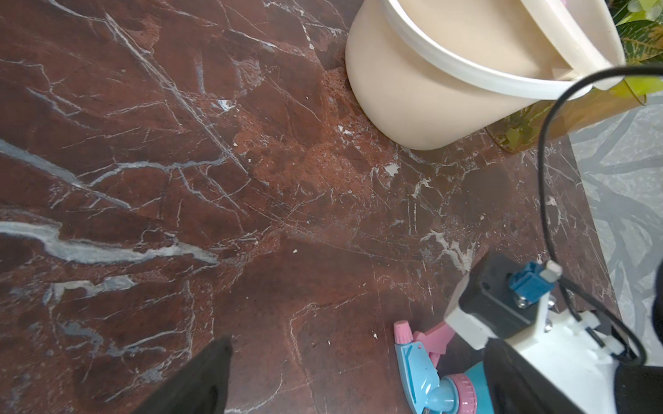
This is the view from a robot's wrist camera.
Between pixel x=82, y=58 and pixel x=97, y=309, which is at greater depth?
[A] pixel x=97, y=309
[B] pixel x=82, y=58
B
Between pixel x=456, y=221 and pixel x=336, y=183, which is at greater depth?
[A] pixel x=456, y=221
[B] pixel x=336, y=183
A
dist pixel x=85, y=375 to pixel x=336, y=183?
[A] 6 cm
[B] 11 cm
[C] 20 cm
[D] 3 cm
C
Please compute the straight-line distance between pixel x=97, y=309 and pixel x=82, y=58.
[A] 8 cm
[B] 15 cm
B
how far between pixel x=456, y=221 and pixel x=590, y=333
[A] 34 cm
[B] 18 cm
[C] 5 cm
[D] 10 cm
B
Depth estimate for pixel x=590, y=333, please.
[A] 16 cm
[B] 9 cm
A
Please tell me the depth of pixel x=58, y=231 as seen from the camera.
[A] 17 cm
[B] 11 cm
A
